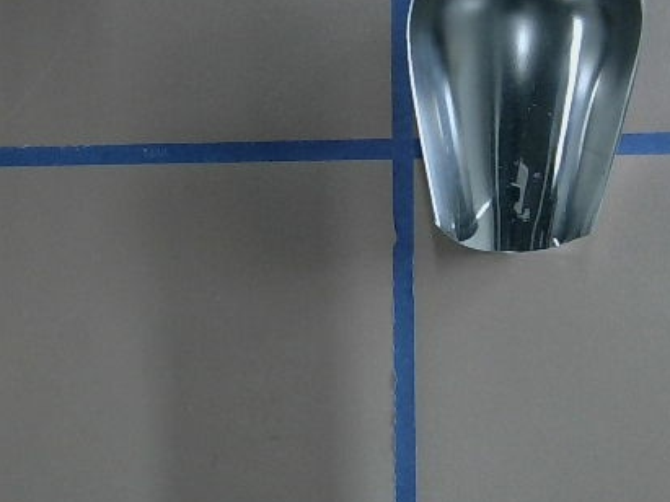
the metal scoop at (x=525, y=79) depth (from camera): 12.5 inches.
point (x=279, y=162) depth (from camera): 14.4 inches.
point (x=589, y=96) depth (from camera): 12.4 inches.
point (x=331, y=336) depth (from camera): 14.5 inches.
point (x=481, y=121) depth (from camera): 12.8 inches.
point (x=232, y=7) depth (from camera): 14.3 inches.
